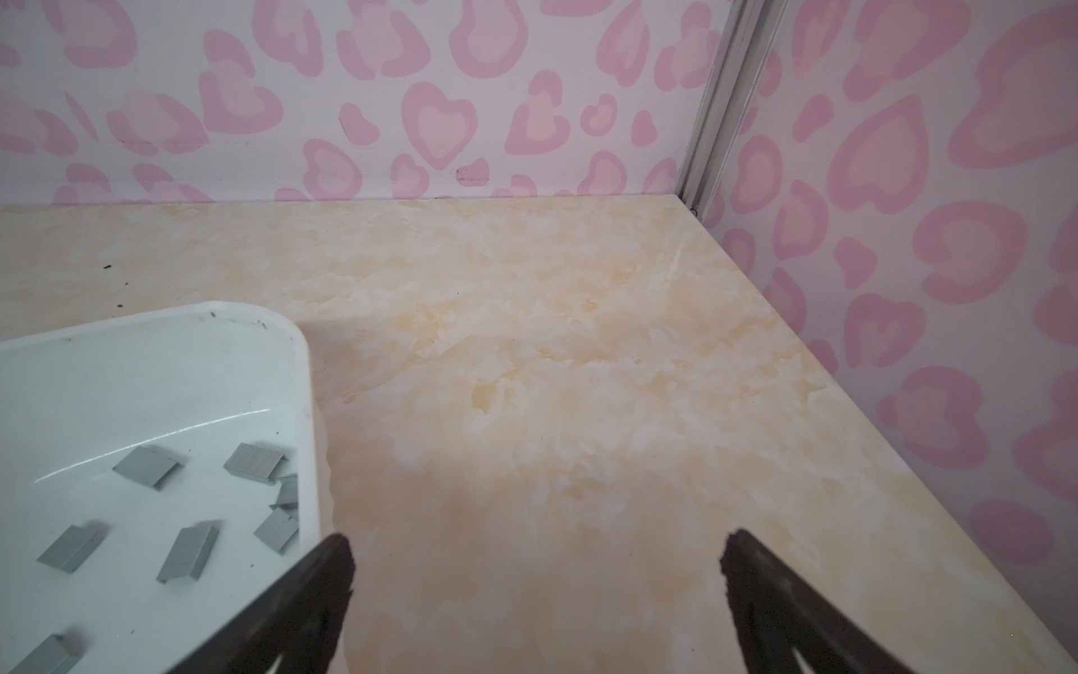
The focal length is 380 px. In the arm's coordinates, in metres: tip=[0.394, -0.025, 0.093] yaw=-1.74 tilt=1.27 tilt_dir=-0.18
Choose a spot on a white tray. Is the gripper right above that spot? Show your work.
White tray: at (185, 380)
Where the gripper would land: (522, 628)
Offset right in the picture ≈ -0.168 m
Offset up in the picture ≈ 0.089 m
Picture right, in the arm's axes = (cos(yaw), sin(yaw)) = (cos(-1.74), sin(-1.74)) = (-0.168, -0.986)
Picture up, in the arm's axes = (-sin(yaw), cos(yaw)) = (0.986, -0.168)
Move = offset right × picture right + offset up × picture up = -0.168 × (-0.168, -0.986) + 0.089 × (0.986, -0.168) = (0.116, 0.151) m
Target = tip + move = (0.394, -0.025) + (0.116, 0.151) = (0.510, 0.126) m
Distance to move = √(0.116² + 0.151²) = 0.190 m
Lined up (within 0.02 m)? 0.190 ≥ 0.02, so no
